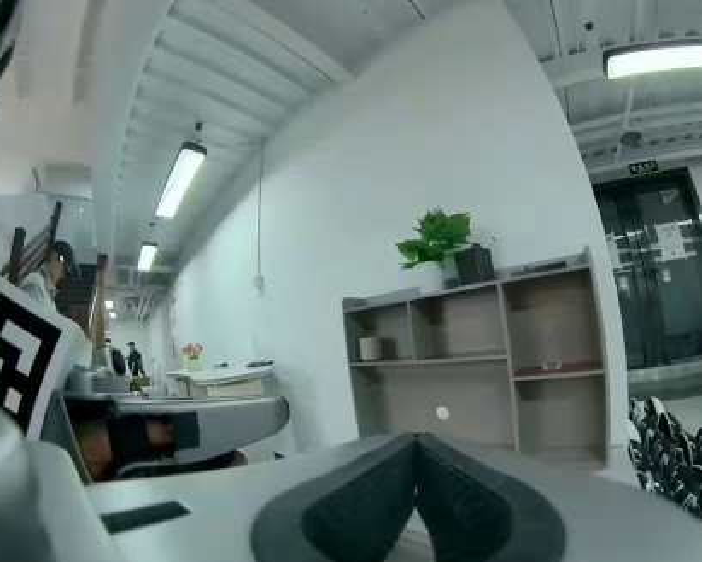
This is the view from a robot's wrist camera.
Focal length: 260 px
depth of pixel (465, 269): 73.1 centimetres
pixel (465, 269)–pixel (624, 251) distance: 327.0 centimetres
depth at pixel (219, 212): 278.8 centimetres
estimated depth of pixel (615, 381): 44.7 centimetres
